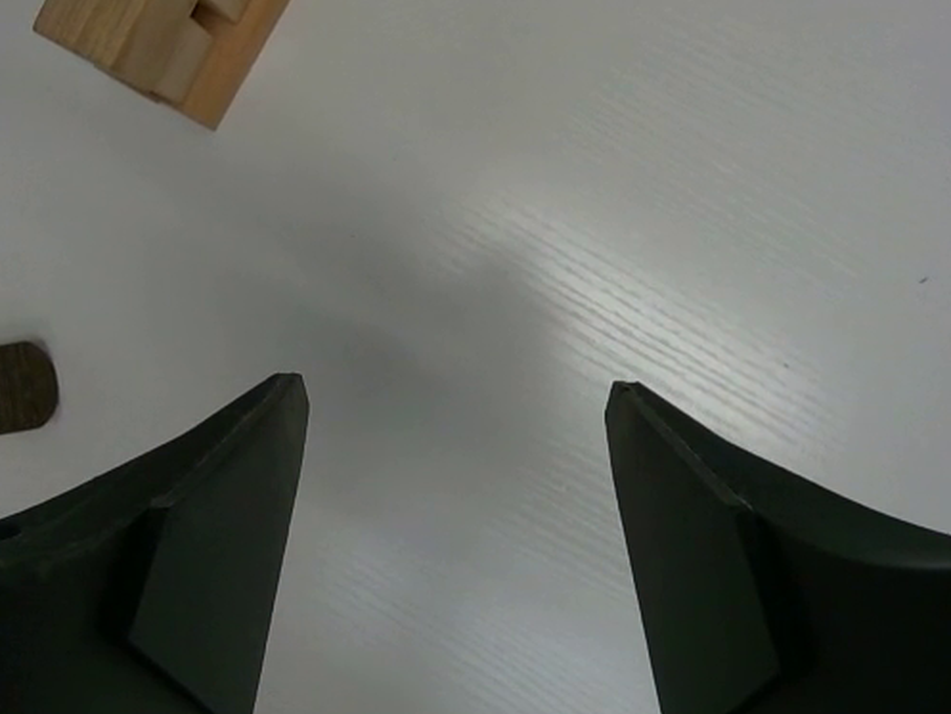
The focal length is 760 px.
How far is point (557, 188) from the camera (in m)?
0.302
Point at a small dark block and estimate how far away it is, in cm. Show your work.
Position in the image: (10, 383)
Edge pixels: (1, 345), (18, 431)
Apparent span = sqrt((18 - 1)^2 + (431 - 345)^2) = 88 px
Physical span: about 3.5 cm
Distance from the camera = focal length * physical span / apparent span = 760 * 3.5 / 88 = 30.2 cm
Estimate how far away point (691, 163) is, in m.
0.299
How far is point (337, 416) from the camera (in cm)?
30.6
